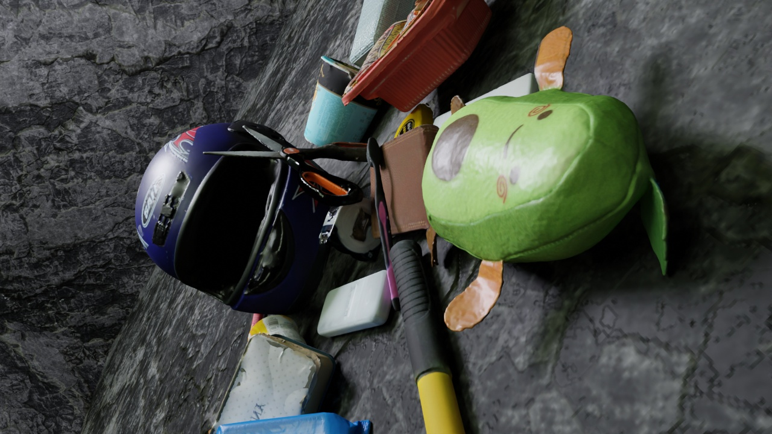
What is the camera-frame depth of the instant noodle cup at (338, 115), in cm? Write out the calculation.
Opposite edges: (335, 59), (316, 146)
Actual span across the line of sight ≈ 13.1 cm
Apparent span = √((335 − 316)² + (146 − 59)²) = 89 px
Focal length ≈ 550 px
Distance = focal length × actual span ÷ apparent span = 550 × 13.1 ÷ 89 = 81.0 cm
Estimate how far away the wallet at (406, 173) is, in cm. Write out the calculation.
Opposite edges: (411, 129), (402, 233)
Actual span across the line of sight ≈ 10.6 cm
Apparent span = √((411 − 402)² + (233 − 129)²) = 104 px
Distance = focal length × actual span ÷ apparent span = 550 × 10.6 ÷ 104 = 56.1 cm
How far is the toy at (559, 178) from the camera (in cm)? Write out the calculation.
Opposite edges: (565, 27), (450, 329)
Actual span across the line of sight ≈ 22.7 cm
Apparent span = √((565 − 450)² + (329 − 27)²) = 323 px
Distance = focal length × actual span ÷ apparent span = 550 × 22.7 ÷ 323 = 38.7 cm
